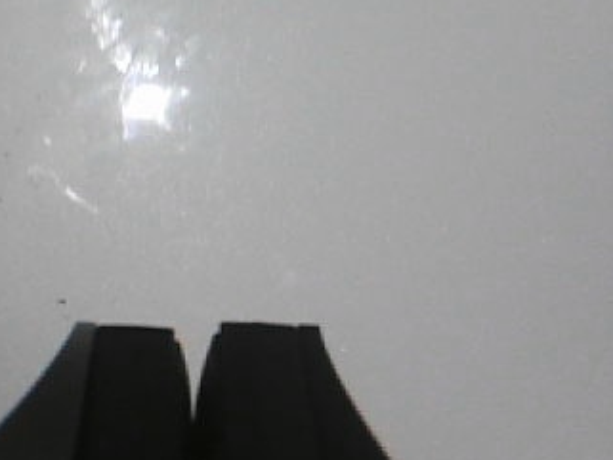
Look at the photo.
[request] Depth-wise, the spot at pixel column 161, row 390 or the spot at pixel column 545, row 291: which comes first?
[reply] spot at pixel column 161, row 390
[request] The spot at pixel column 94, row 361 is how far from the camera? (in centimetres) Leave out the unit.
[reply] 10.5
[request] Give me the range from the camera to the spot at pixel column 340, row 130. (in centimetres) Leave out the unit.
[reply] 39.8
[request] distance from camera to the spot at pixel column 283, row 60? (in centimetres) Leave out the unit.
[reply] 41.0
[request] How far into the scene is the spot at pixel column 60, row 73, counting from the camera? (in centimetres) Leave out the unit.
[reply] 40.2
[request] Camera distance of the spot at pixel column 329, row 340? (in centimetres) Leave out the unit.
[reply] 36.4
